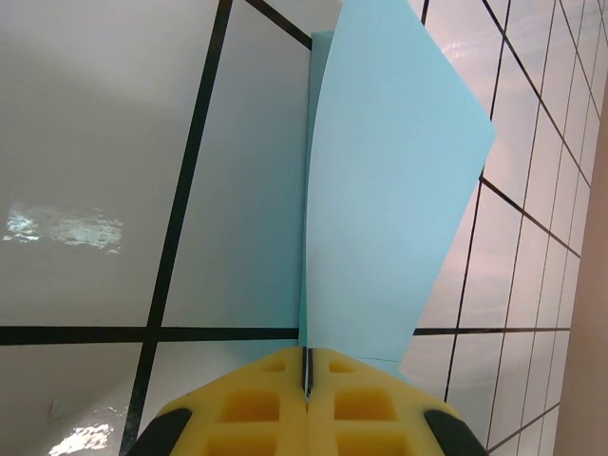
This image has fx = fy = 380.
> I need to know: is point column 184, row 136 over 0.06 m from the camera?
Yep
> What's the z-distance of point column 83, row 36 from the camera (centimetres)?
8.2
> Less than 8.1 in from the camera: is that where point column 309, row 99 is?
Yep
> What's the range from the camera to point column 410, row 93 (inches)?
6.6
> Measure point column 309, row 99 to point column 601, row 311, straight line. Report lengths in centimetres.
60.6
